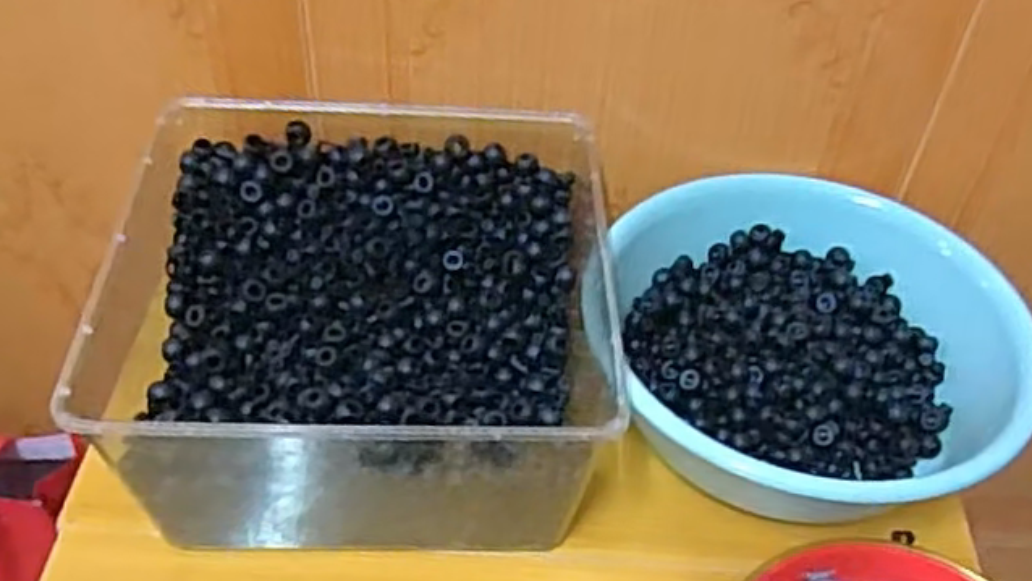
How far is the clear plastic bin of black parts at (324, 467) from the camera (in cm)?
67.1
